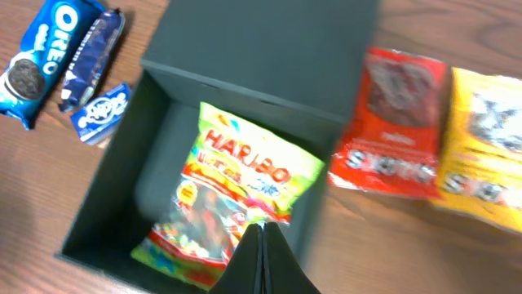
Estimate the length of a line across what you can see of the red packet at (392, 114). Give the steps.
Actual span ≈ 16.4 cm
Edges: (382, 193), (401, 51)
Span in the image = √((401 - 382)² + (193 - 51)²) = 143 px
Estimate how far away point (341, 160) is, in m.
0.280
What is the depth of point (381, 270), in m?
0.273
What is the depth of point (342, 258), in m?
0.277
